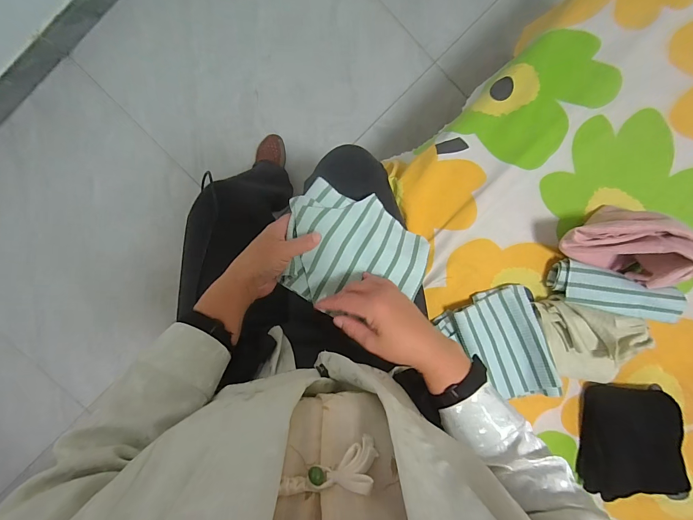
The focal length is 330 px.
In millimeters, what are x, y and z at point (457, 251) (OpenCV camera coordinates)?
(189, -14, 565)

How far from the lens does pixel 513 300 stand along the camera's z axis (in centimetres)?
55.2

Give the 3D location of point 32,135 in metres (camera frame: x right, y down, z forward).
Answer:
(-0.922, -0.366, 0.975)

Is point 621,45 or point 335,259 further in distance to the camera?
point 621,45

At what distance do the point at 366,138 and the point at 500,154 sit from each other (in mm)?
577

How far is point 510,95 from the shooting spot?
56.0 centimetres

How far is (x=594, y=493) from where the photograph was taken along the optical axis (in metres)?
0.585

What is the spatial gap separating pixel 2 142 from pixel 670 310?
1621 millimetres

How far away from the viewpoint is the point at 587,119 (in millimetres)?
547

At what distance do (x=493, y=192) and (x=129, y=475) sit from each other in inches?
22.33

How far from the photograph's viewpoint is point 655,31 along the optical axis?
20.88 inches

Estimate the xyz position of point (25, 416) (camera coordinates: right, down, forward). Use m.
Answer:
(-1.066, 0.520, 1.103)

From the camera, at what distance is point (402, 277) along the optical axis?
0.452 metres

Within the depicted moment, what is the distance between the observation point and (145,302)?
1101 mm

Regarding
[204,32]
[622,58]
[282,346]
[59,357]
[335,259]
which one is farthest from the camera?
[59,357]

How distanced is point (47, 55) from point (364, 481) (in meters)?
1.299

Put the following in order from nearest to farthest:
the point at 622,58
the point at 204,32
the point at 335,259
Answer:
1. the point at 335,259
2. the point at 622,58
3. the point at 204,32

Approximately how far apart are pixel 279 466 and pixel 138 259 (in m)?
1.083

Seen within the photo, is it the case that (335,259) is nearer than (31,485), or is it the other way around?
(31,485)

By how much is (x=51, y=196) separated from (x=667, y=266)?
147.4 centimetres

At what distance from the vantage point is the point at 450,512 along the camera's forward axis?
19.3 cm

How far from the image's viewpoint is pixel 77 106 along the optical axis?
3.179ft

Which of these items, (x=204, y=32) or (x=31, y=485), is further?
(x=204, y=32)
